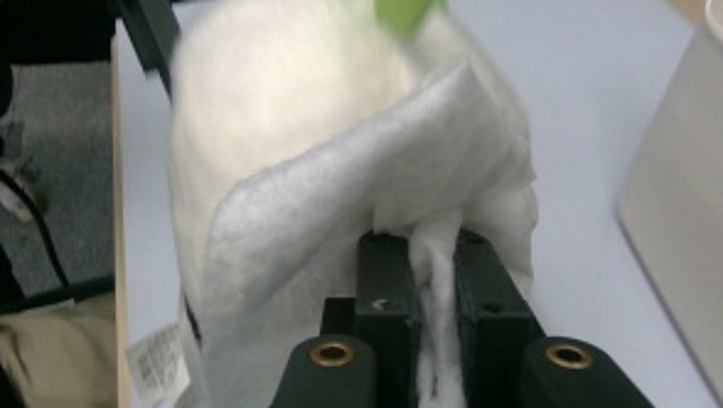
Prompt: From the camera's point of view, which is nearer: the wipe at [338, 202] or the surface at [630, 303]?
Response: The wipe at [338, 202] sits closer.

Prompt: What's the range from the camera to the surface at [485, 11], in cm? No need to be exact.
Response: About 51 cm.

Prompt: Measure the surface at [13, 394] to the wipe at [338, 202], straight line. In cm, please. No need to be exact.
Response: Just about 40 cm.

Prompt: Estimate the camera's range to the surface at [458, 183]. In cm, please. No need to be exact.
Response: About 10 cm from the camera.

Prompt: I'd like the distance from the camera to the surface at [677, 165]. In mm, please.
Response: About 279 mm from the camera.

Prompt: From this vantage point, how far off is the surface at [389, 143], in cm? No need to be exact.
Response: Depth: 9 cm.

